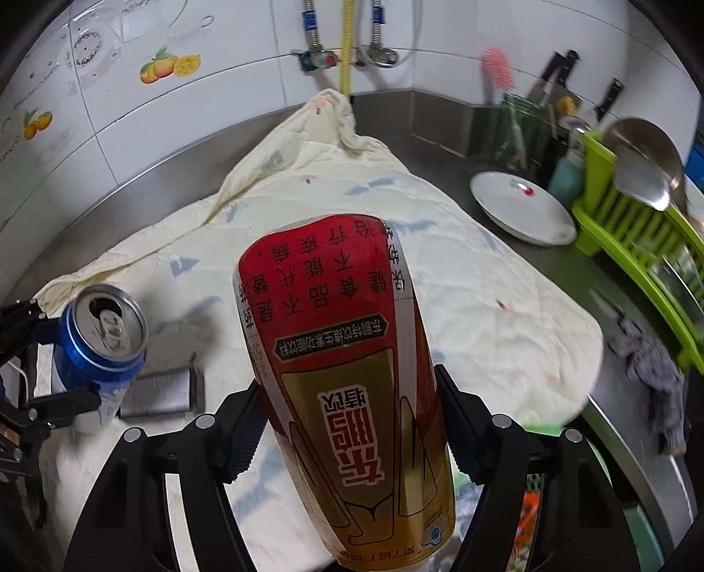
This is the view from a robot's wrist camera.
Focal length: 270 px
Report the depth difference of the point at column 369, row 138 with respect to the point at column 141, row 172. (in centimeters) 11.4
When you look at this picture and think about how far things are from the camera, which would you say is nearer, the point at column 472, row 312 or the point at column 185, row 175? point at column 472, row 312
Report the depth value at the point at column 375, row 504. (in centimeters) 7.6
Tell me the distance between the point at column 375, row 504 and the point at column 436, row 342. (in centimeters) 17.7
how far away is the point at column 436, row 342 from the camera in this shot
(in centimeters) 23.5
At what distance from the camera does the point at column 181, row 248 appear? (in centimeters) 33.8
